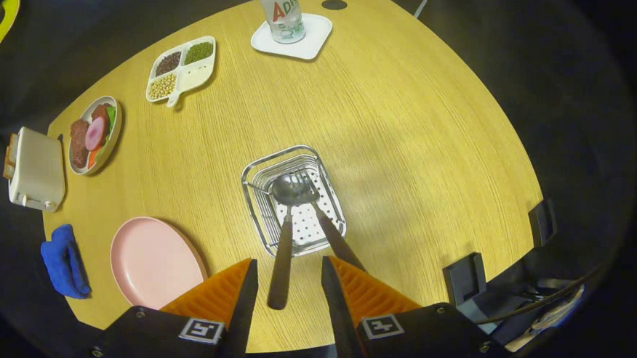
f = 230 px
What's the spatial distance between the surface at (225,238) and the surface at (220,150)? Roughly is fine.
=> About 15 centimetres.
What's the z-distance of the surface at (176,111) from the camera? Roughly is fine.
=> About 34 centimetres.
Along the viewing direction, how far away is the surface at (475,144)? Roughly is fine.
=> About 30 centimetres.
Distance from the surface at (176,111) to the surface at (276,5)? Roughly is fine.
=> About 27 centimetres.
How far away from the viewer does the surface at (232,255) sit? Roughly is fine.
=> About 28 centimetres.
does the surface at (207,107) sit further than 22 centimetres away from the lens
Answer yes or no.
=> Yes.
So how far away from us is the surface at (225,238) in this picture? Roughly is fine.
=> About 29 centimetres.
